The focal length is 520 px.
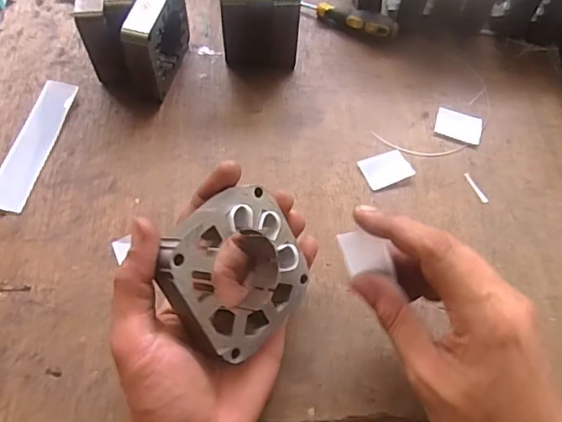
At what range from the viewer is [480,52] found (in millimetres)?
460

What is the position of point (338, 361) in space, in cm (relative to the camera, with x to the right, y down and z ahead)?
(3.8, 9.6, 34.0)

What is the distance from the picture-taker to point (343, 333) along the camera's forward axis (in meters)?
0.349

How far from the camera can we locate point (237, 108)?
42.7 centimetres

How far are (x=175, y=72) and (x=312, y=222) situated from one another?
0.587ft

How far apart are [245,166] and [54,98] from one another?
0.170 meters

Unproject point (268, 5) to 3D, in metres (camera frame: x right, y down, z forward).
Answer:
(-0.009, -0.154, 0.380)

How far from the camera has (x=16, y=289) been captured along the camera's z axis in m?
0.355

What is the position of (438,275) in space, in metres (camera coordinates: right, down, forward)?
(0.077, 0.031, 0.254)

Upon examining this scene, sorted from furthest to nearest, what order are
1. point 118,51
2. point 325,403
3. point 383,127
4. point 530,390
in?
point 383,127, point 118,51, point 325,403, point 530,390

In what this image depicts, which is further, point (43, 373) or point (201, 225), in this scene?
point (43, 373)

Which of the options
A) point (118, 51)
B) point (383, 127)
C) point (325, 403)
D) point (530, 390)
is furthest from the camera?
point (383, 127)

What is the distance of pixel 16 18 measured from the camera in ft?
1.506

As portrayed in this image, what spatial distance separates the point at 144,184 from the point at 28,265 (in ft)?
0.317

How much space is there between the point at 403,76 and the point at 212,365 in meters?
0.295

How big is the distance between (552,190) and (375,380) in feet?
0.677

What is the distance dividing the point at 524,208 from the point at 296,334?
197mm

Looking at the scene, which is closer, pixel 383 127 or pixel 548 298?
pixel 548 298

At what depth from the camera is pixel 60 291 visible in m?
0.355

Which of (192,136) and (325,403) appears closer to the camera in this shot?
(325,403)

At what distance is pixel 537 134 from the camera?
0.425 meters

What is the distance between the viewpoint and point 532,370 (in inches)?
9.75

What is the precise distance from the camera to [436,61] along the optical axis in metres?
0.457
